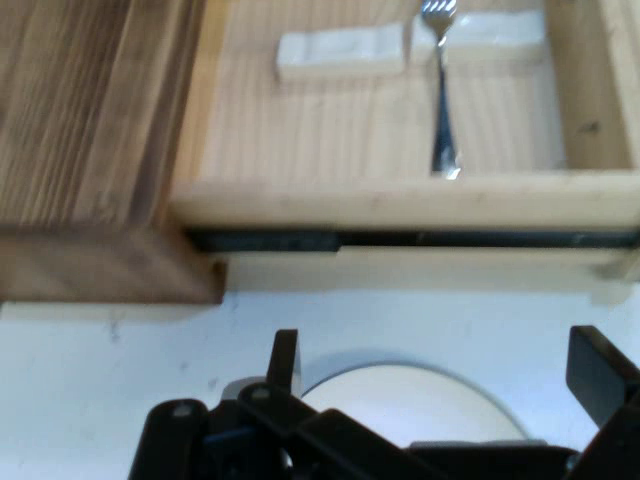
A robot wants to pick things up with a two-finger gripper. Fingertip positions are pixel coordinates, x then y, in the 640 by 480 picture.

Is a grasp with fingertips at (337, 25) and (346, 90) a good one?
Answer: Yes

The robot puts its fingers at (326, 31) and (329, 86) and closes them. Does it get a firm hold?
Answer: Yes

